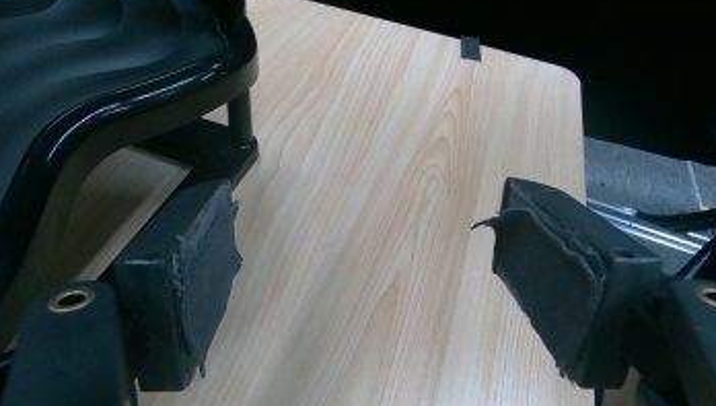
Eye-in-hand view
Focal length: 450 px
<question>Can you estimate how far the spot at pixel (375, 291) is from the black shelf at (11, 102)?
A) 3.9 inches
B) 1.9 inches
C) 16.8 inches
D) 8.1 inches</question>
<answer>D</answer>
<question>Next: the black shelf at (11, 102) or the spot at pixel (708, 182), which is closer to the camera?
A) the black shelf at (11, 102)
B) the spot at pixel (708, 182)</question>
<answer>A</answer>
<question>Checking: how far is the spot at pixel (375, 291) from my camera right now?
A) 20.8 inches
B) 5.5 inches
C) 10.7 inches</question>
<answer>C</answer>
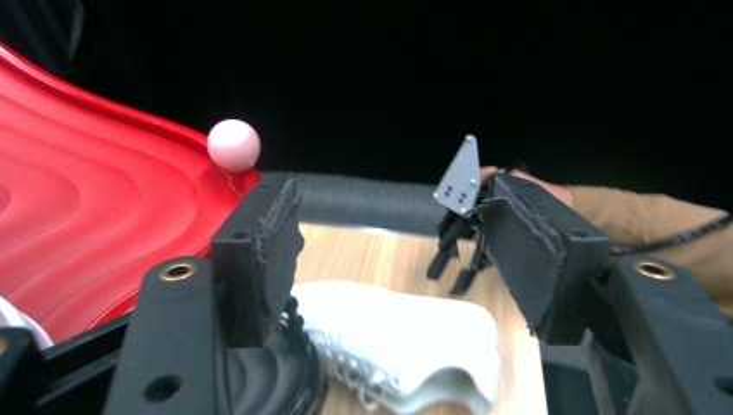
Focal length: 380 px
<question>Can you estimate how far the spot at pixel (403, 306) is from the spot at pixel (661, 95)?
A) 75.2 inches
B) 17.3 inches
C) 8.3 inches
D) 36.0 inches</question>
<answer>D</answer>
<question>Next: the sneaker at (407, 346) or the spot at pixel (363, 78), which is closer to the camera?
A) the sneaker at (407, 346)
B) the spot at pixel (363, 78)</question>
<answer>A</answer>
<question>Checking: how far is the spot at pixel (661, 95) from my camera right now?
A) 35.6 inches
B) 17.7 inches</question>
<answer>A</answer>
